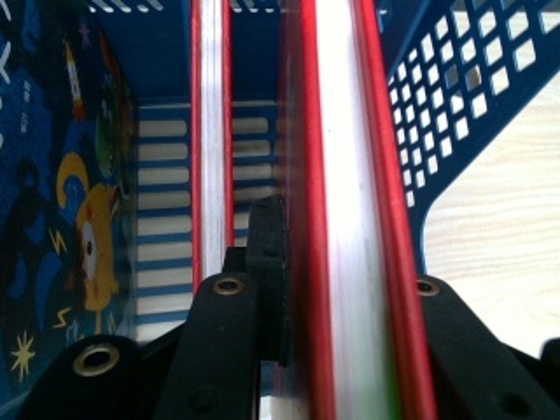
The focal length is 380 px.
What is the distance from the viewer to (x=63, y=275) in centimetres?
18.4

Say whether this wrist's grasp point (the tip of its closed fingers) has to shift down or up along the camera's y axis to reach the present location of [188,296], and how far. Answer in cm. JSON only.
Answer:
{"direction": "down", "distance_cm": 7.2}

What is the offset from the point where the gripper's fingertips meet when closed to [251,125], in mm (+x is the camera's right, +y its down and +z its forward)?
(-36, -93, 269)

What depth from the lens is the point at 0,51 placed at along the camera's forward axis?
0.14 meters

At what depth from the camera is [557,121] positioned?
451 mm

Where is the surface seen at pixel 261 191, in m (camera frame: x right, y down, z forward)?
(-0.018, -0.018, 0.374)

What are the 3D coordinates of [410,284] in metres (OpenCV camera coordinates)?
(0.019, 0.011, 0.056)

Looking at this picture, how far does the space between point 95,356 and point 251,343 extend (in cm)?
2.6

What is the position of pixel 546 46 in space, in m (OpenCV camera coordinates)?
(0.126, -0.077, 0.180)

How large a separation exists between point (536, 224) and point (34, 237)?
0.47 metres

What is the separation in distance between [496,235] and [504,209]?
1.26 inches

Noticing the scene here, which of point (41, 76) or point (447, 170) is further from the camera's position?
point (447, 170)

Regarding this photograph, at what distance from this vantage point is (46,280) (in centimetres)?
16.6

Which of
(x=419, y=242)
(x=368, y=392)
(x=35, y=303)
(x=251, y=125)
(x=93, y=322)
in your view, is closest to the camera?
(x=368, y=392)

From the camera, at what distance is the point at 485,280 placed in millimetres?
400

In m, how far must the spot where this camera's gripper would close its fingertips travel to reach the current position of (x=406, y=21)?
0.09

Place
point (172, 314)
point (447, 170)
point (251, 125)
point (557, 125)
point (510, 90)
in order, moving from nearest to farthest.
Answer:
point (510, 90) → point (447, 170) → point (172, 314) → point (251, 125) → point (557, 125)

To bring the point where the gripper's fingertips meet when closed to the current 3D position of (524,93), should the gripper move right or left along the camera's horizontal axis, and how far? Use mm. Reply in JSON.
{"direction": "right", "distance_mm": 117}

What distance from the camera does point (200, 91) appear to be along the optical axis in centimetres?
10.1

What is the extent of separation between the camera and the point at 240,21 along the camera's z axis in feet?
0.88

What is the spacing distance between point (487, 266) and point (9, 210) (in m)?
0.42

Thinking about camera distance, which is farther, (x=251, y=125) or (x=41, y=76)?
(x=251, y=125)

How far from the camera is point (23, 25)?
0.500ft

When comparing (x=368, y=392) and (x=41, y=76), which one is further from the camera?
(x=41, y=76)

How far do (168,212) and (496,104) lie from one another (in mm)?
273

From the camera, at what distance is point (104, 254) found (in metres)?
0.25

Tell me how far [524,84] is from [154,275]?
30.7 cm
